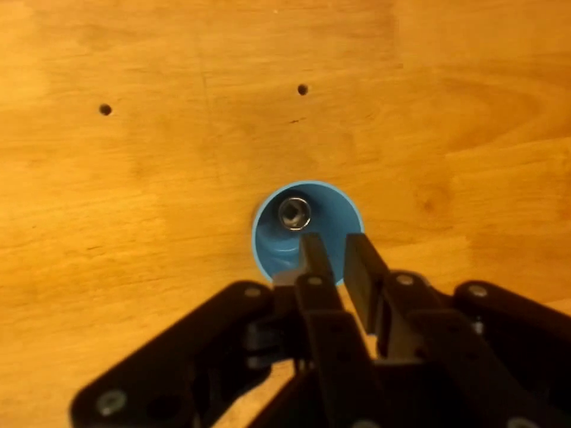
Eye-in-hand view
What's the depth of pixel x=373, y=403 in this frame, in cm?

7.4

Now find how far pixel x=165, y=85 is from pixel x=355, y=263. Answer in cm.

25.0

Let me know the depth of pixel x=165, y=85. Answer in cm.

34.4

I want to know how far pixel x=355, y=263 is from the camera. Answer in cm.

16.2

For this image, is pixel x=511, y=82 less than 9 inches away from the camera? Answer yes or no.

no

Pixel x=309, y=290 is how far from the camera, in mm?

124

